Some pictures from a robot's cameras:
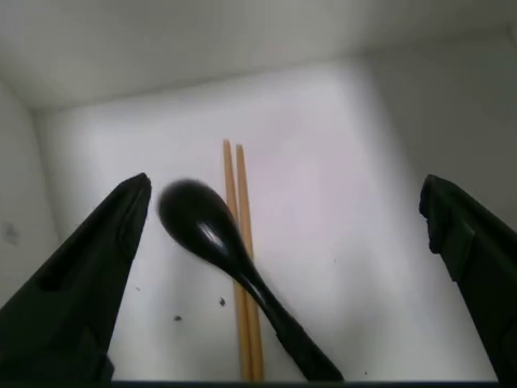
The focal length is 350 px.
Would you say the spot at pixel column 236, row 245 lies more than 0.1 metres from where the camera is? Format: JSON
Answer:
{"estimate": true}
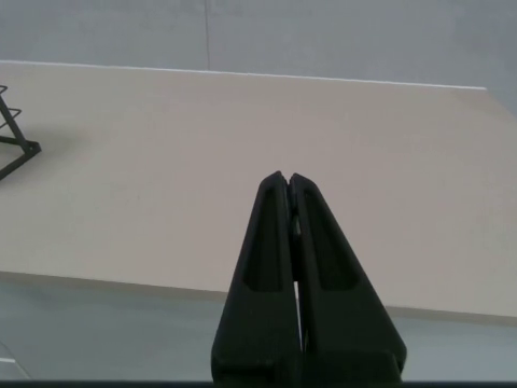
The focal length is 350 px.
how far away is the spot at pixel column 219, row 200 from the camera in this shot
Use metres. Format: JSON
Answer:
{"estimate_m": 0.437}
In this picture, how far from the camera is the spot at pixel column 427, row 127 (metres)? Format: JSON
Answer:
{"estimate_m": 0.566}
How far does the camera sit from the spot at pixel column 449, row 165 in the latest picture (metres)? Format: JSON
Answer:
{"estimate_m": 0.492}
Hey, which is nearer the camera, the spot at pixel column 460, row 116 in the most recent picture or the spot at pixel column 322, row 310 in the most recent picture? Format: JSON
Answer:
{"estimate": "spot at pixel column 322, row 310 in the most recent picture"}
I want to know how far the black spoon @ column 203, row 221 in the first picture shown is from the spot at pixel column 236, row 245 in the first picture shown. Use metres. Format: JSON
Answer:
{"estimate_m": 0.023}
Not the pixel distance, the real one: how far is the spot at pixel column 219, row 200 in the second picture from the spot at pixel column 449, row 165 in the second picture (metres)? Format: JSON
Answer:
{"estimate_m": 0.330}
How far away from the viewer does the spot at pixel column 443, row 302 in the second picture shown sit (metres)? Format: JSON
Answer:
{"estimate_m": 0.335}
